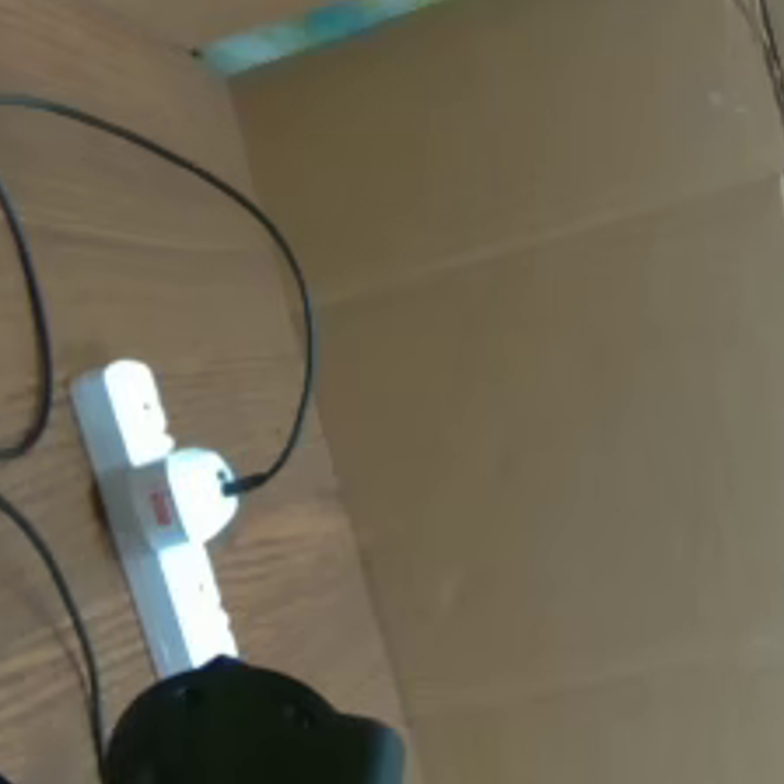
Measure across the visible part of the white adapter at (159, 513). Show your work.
Real span ≈ 6.4 cm
Endpoints: (114, 527), (227, 492)
Span in pixels = √((227 - 114)² + (527 - 492)²) = 118 px
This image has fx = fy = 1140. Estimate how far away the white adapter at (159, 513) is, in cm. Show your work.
Distance from the camera = focal length × real span / span in pixels = 1140 × 6.4 / 118 = 61.8 cm
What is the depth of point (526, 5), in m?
0.95
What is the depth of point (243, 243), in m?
0.93
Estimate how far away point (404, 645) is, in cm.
103.5
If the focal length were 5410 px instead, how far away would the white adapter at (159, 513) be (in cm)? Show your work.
Distance from the camera = focal length × real span / span in pixels = 5410 × 6.4 / 118 = 293.4 cm
